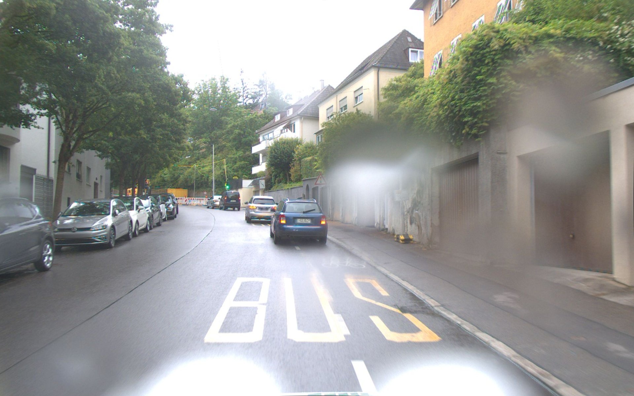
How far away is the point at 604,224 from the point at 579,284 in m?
1.28

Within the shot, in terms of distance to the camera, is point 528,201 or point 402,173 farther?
point 402,173

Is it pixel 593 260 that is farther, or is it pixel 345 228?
pixel 345 228

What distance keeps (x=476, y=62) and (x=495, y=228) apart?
11.5 feet

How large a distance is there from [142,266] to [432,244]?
27.3 ft

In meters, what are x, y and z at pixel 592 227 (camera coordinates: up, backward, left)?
(-0.54, -9.38, -4.76)

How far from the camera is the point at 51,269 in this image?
455 inches

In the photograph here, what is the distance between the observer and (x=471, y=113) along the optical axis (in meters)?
11.8

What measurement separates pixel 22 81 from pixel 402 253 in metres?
13.1

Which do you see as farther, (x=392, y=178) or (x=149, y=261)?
(x=392, y=178)

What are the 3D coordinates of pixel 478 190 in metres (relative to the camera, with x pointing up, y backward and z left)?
(0.10, -13.08, -3.85)

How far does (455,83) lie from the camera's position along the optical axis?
1267 centimetres

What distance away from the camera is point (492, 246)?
11707 millimetres

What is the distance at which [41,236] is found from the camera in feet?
36.1

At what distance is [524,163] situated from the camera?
11425 mm

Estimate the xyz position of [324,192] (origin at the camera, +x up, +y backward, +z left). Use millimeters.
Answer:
(169, -35796, -154)

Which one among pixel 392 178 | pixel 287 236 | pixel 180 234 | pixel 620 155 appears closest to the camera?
pixel 620 155

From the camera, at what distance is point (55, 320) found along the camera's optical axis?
21.8 feet

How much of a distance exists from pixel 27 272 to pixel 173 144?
27289 millimetres

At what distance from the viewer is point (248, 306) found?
7400mm

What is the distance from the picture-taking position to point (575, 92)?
1178 centimetres

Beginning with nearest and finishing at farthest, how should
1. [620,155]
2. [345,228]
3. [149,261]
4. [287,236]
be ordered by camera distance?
[620,155] < [149,261] < [287,236] < [345,228]

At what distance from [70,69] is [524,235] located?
12443mm
